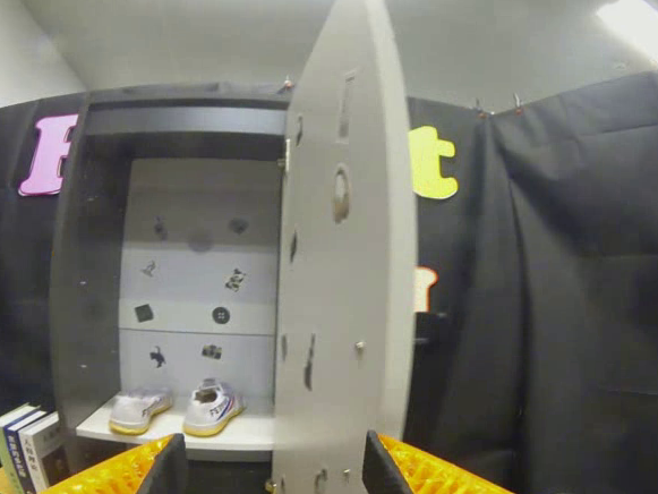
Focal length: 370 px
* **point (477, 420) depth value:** 81.9 centimetres
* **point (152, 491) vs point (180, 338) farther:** point (180, 338)
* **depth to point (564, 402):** 68.2 centimetres
